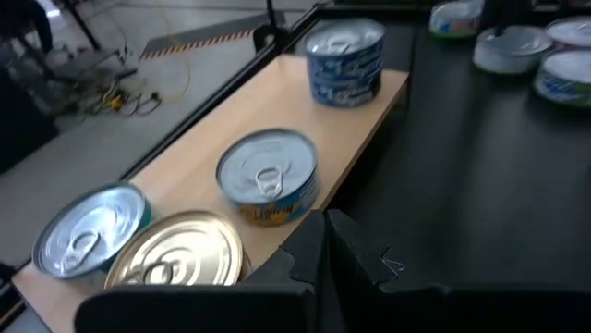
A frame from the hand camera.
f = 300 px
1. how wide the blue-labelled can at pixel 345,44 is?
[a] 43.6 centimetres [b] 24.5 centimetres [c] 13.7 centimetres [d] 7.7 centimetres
[d]
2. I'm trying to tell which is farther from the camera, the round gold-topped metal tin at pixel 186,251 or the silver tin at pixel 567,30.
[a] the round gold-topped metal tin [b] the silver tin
[b]
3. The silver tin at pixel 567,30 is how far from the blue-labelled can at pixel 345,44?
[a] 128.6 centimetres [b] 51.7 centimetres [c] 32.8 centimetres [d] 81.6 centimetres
[c]
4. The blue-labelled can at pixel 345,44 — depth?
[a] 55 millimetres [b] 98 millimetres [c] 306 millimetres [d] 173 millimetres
[c]
